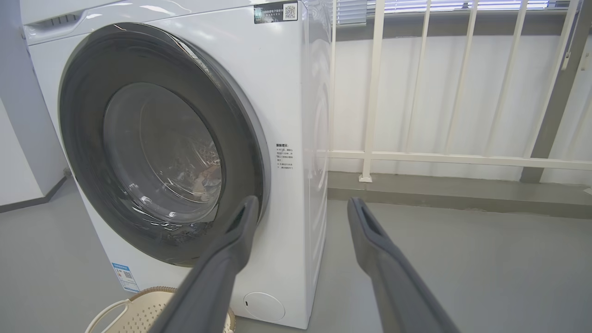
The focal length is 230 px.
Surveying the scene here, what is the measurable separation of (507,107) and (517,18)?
0.370m

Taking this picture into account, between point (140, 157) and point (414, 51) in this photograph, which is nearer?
point (140, 157)

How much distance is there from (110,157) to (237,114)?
0.359 m

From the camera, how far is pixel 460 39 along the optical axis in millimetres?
949

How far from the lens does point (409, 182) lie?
1.213m

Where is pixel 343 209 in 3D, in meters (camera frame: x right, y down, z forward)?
(0.229, 0.208, 1.087)

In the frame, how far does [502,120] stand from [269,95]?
1.211m

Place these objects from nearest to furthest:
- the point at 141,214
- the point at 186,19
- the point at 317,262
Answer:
the point at 186,19 → the point at 141,214 → the point at 317,262

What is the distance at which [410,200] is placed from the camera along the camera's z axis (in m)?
1.145

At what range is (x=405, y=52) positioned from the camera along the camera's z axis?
1.013m

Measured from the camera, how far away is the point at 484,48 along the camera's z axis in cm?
94.0

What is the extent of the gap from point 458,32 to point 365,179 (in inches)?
30.25

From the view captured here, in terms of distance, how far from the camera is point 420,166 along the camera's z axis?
1.238 meters

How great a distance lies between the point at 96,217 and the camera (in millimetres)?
567

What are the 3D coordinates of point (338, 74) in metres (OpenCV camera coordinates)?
(0.204, -0.444, 1.087)

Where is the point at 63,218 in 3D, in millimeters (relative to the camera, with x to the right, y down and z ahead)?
(-1220, 271, 1123)

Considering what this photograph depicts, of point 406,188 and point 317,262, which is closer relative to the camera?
point 317,262

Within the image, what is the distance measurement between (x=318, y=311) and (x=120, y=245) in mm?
562

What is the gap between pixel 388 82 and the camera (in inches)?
42.20

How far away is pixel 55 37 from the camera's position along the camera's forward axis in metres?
0.412

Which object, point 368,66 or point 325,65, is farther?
point 368,66

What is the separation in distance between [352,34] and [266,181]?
932 mm

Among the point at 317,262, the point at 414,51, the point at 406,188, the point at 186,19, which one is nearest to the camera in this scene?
the point at 186,19
